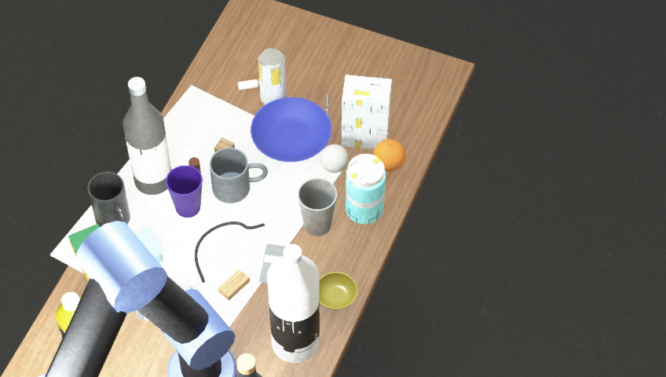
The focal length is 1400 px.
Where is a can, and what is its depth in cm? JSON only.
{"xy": [272, 75], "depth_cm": 276.2}
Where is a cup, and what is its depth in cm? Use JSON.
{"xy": [185, 189], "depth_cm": 270.4}
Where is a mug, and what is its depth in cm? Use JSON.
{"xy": [108, 199], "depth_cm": 270.0}
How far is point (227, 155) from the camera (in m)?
2.706
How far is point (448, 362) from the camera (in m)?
3.220
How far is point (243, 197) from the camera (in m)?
2.720
